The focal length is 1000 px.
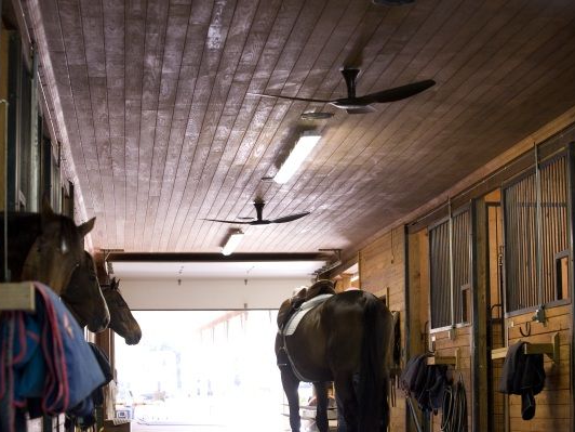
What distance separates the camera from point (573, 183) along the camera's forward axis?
23.9ft

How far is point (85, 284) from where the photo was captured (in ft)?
16.1

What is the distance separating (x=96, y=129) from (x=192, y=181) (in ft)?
7.31

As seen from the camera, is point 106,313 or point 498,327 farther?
point 498,327

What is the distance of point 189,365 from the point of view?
111ft

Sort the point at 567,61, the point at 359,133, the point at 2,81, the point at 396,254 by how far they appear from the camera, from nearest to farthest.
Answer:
the point at 2,81
the point at 567,61
the point at 359,133
the point at 396,254

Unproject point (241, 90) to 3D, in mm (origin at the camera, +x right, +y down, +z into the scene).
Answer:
(-316, -862, 6883)

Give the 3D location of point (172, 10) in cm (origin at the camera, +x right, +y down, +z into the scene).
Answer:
(-61, -109, 532)

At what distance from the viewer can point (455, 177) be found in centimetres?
1005

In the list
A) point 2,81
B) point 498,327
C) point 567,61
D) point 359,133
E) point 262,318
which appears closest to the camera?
point 2,81

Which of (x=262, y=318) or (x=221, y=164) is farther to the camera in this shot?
(x=262, y=318)

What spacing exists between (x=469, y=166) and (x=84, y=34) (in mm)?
4845

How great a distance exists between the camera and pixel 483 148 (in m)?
8.84

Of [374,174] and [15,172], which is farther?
[374,174]

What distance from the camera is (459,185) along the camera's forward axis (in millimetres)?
10289

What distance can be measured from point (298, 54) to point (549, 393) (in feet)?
11.3

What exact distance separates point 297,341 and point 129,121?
2.65 m

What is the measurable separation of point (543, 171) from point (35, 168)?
14.5 ft

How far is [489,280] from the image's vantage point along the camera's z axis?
31.1 ft

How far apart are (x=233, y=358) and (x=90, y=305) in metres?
26.7

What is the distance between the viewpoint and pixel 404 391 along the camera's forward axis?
11448 millimetres

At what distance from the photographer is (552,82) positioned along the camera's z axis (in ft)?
22.5

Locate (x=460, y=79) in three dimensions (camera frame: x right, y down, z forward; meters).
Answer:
(1.16, -0.91, 6.73)
